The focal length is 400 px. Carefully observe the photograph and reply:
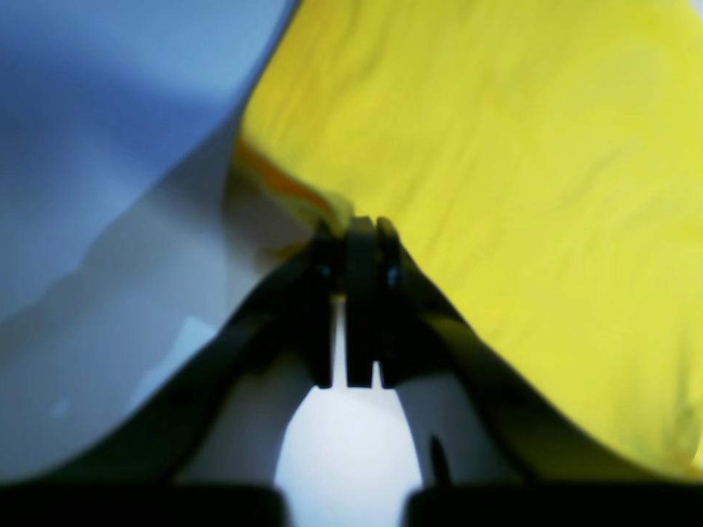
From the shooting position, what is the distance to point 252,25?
0.579 ft

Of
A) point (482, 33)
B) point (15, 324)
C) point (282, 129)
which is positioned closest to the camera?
point (15, 324)

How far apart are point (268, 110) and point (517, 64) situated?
185mm

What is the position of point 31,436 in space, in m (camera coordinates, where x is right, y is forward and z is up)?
(-0.109, 0.133, -0.059)

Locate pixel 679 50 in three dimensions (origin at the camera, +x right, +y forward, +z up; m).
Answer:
(0.338, 0.405, 0.219)

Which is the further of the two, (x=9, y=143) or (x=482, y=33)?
(x=482, y=33)

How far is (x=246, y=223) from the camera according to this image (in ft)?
0.57

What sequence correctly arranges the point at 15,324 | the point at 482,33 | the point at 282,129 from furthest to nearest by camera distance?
the point at 482,33 > the point at 282,129 > the point at 15,324

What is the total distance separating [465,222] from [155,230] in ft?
0.56

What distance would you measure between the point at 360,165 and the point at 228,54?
3.02 inches

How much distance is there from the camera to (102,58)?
0.15 meters

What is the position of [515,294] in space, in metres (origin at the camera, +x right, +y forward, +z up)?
(0.111, 0.269, -0.021)

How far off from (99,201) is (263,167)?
66 millimetres

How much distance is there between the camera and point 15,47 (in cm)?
13.5

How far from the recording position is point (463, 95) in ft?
0.79

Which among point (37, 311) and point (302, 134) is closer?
point (37, 311)

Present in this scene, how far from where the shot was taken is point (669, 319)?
40.6cm

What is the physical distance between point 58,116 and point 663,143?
1.587 feet

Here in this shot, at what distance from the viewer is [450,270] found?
0.24 metres

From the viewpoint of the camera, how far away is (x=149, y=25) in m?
0.16

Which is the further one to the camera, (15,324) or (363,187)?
(363,187)

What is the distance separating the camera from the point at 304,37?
18.9cm

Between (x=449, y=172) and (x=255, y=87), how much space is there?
119 mm
